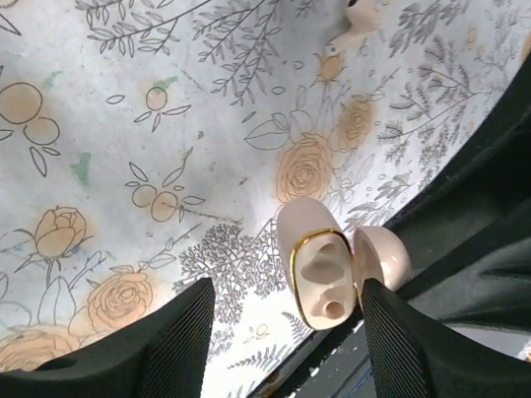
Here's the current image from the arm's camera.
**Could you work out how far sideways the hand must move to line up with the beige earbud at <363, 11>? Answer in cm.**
3.2 to the right

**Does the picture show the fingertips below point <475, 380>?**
no

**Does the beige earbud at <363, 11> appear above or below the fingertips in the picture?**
above

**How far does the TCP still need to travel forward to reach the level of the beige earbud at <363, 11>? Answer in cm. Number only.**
12.0

